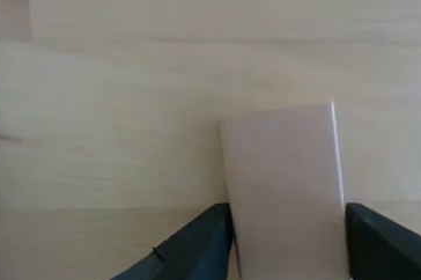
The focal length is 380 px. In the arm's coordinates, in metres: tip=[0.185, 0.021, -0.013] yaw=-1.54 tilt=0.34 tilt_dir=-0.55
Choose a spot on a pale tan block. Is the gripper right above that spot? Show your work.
Pale tan block: at (288, 216)
Going straight down, the gripper lands at: (280, 221)
Gap right in the picture ~ -0.002 m
Gap up in the picture ~ 0.004 m
Picture right, in the arm's axes = (cos(yaw), sin(yaw)) = (cos(-1.54), sin(-1.54)) = (0.031, -1.000)
Picture up, in the arm's axes = (-sin(yaw), cos(yaw)) = (1.000, 0.031)
Move = gap right * picture right + gap up * picture up = -0.002 * (0.031, -1.000) + 0.004 * (1.000, 0.031) = (0.004, 0.002) m
Goal = tip + move = (0.185, 0.021) + (0.004, 0.002) = (0.189, 0.023) m
Length of the move = sqrt(0.004**2 + 0.002**2) = 0.004 m
Lined up (within 0.02 m)? 0.004 < 0.02, so yes
